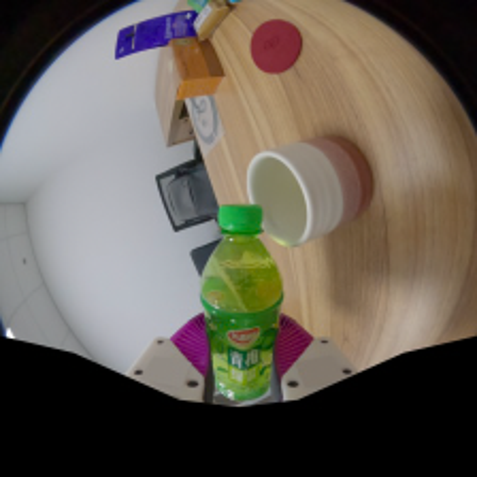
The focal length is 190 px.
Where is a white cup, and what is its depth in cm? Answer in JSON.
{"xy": [307, 190], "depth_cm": 9.5}
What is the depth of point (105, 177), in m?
1.201
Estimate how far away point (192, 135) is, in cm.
106.4
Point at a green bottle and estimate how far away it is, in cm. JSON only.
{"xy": [241, 290], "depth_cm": 9.4}
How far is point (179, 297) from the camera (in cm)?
161.8
